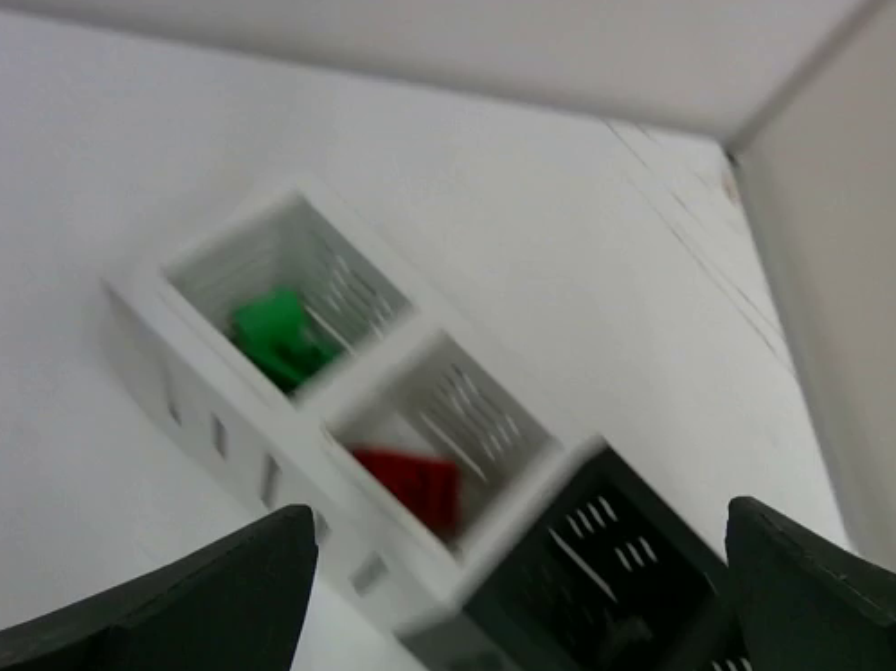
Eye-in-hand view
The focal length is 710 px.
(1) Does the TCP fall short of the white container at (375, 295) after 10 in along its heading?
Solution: No
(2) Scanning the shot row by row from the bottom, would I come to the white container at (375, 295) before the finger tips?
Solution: No
